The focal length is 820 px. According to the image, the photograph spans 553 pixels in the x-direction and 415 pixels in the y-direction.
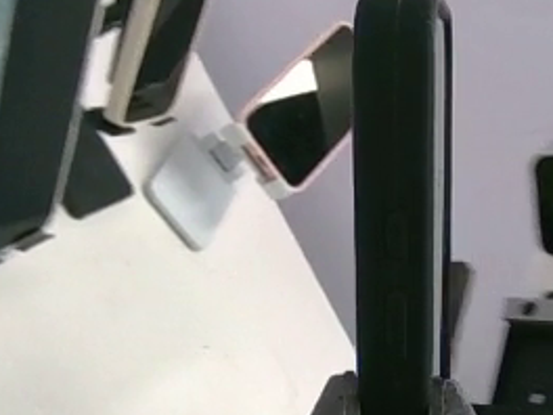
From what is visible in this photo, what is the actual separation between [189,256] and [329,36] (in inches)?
8.28

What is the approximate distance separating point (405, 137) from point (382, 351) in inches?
1.24

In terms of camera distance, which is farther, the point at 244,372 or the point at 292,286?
the point at 292,286

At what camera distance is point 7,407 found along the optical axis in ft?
1.456

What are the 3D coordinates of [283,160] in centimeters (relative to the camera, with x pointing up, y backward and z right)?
(3.5, -64.4, 0.7)

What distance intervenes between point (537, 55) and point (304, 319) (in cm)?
32.4

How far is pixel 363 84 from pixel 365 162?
0.011 metres

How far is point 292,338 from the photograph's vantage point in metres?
0.716

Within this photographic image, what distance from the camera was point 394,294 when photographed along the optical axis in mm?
120

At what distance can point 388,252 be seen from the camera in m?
0.120

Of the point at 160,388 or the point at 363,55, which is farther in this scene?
the point at 160,388

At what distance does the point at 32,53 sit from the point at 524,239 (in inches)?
20.40

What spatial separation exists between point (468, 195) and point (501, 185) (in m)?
0.034

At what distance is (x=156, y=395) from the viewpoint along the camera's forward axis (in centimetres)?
54.1

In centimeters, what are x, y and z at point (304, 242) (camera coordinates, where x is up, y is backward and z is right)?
(-3.6, -85.6, 3.0)

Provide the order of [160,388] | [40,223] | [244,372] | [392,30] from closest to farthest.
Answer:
[392,30], [40,223], [160,388], [244,372]

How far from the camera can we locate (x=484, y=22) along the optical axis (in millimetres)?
766

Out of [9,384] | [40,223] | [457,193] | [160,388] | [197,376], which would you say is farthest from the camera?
[457,193]

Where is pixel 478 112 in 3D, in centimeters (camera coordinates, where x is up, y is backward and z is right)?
(9.1, -77.9, 19.3)

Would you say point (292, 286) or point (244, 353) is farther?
point (292, 286)

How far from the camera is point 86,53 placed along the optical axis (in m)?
0.453

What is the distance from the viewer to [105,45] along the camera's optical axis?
0.697 metres

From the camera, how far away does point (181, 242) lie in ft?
2.127
